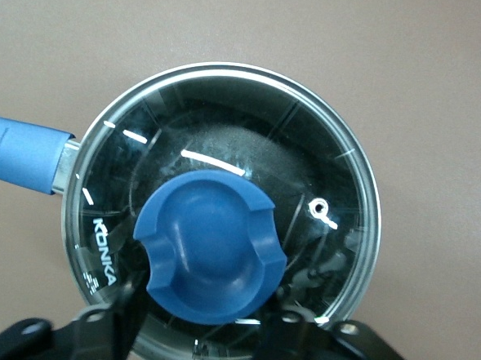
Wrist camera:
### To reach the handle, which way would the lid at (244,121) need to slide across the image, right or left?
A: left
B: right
A

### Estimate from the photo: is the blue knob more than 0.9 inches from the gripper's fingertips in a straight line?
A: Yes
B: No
A

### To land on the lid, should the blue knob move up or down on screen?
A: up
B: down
A

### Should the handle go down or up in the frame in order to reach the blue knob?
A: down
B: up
A

